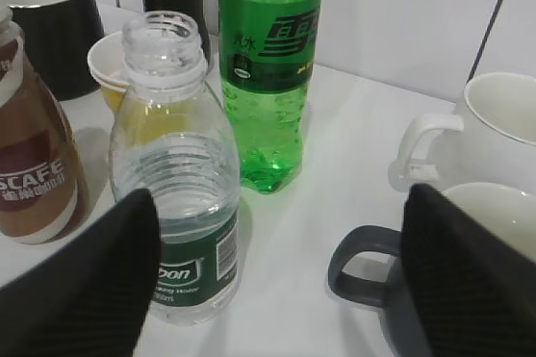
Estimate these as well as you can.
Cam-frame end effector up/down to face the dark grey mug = down
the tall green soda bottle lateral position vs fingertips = 0.5 centimeters to the left
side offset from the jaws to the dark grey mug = 5.9 centimeters to the right
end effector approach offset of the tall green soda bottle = 15.7 centimeters
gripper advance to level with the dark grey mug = 7.6 centimeters
